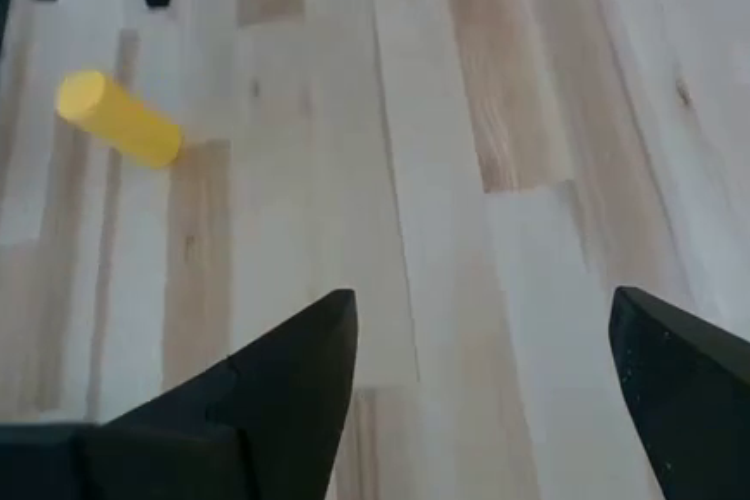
Would a ruler show the cylinder seen at (120, 121) as wider than 2 inches? Return JSON.
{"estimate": false}
depth from camera for the cylinder seen at (120, 121)
In inches, please. Return JSON.
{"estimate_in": 11.4}
